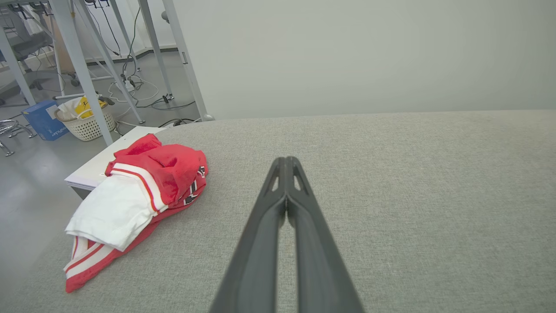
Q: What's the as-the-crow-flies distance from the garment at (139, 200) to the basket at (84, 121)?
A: 126.9 centimeters.
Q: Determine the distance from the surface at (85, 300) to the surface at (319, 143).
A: 35.3 centimeters.
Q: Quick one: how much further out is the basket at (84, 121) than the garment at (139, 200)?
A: 87.7 centimeters.
